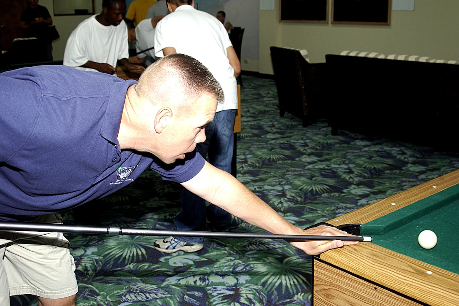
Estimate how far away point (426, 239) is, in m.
1.567
